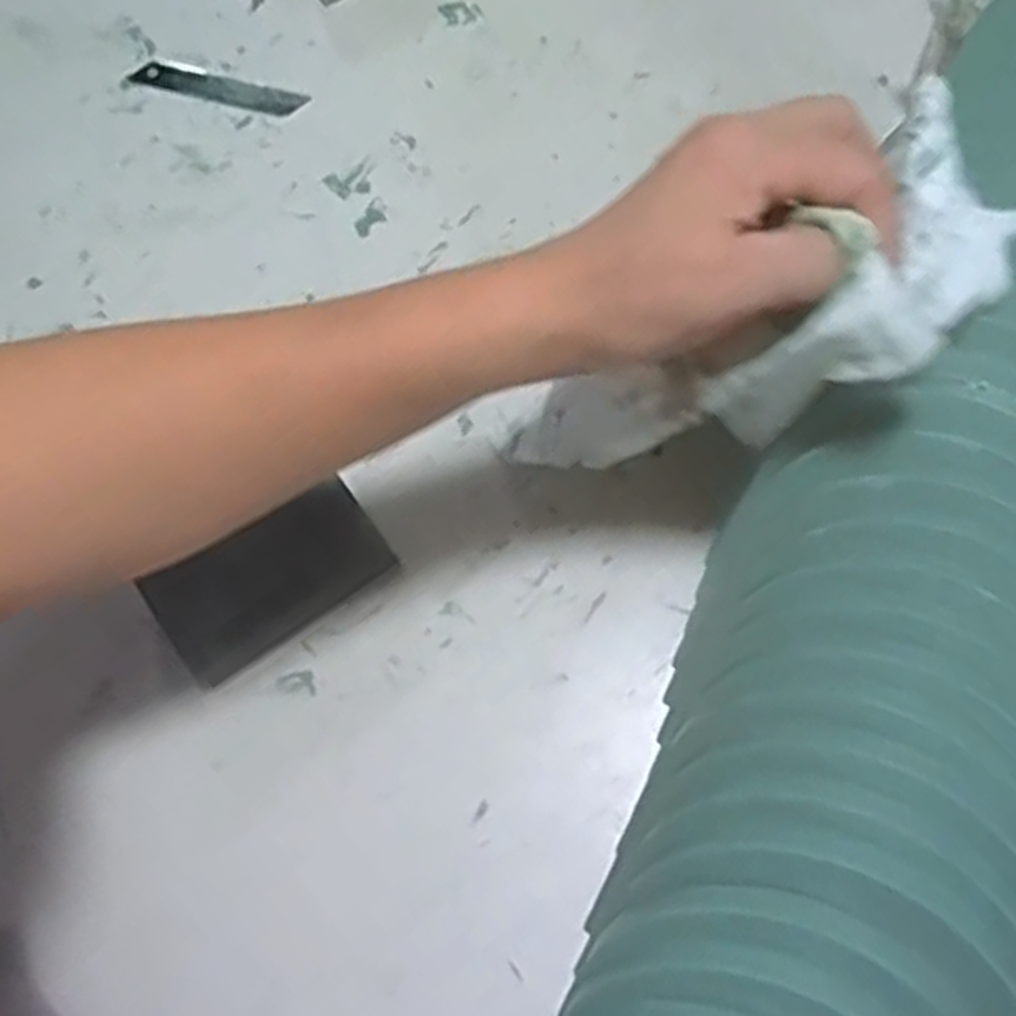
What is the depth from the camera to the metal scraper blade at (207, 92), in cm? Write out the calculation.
Edges: (136, 70), (302, 108)
True size parallel to the image plane ≈ 9.6 cm
Size in the image = √((302 − 136)² + (108 − 70)²) = 170 px
Focal length ≈ 1050 px
Depth = focal length × true size ÷ size in the image = 1050 × 9.6 ÷ 170 = 59.3 cm
